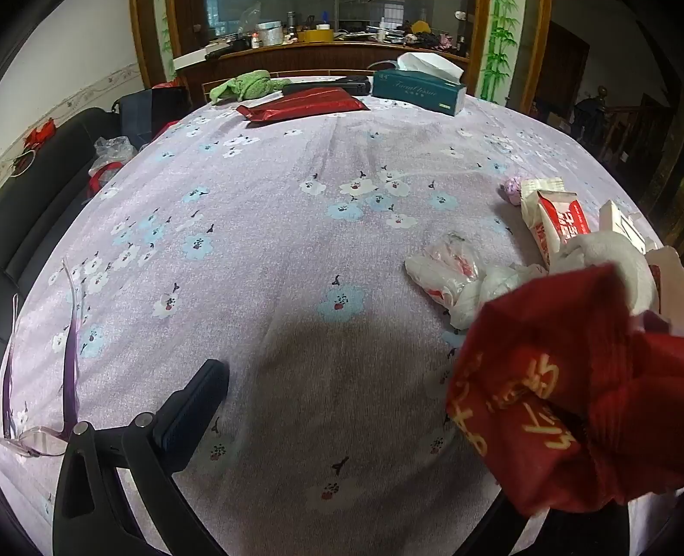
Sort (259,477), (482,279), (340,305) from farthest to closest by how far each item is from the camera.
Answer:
(340,305)
(482,279)
(259,477)

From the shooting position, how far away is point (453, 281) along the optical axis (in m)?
0.11

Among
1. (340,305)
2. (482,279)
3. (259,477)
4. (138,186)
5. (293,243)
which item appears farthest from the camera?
(138,186)

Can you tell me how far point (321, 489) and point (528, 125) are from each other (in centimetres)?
66.8

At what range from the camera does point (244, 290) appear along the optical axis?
0.14m

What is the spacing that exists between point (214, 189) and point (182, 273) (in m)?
0.09

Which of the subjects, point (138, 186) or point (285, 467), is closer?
point (285, 467)

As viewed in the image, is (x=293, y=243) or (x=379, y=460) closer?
(x=379, y=460)

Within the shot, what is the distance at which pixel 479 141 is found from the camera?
276 millimetres

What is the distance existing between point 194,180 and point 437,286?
226 millimetres

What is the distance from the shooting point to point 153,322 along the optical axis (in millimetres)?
123

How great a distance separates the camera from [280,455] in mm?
88

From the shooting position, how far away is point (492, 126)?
335 millimetres

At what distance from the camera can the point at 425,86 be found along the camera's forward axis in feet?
1.04

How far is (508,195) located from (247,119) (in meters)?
0.32

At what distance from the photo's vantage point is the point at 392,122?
292 millimetres

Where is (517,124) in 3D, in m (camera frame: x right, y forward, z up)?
(0.347, 0.376, 0.307)

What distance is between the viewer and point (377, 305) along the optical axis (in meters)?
0.13

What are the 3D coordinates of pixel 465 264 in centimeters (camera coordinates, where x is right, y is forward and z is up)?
(5.6, 11.1, 0.6)

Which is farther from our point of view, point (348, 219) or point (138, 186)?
point (138, 186)

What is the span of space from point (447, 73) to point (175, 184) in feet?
1.33

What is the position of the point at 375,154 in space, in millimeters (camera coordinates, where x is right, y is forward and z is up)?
(31, 230, 116)

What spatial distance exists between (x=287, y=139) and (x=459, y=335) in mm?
251
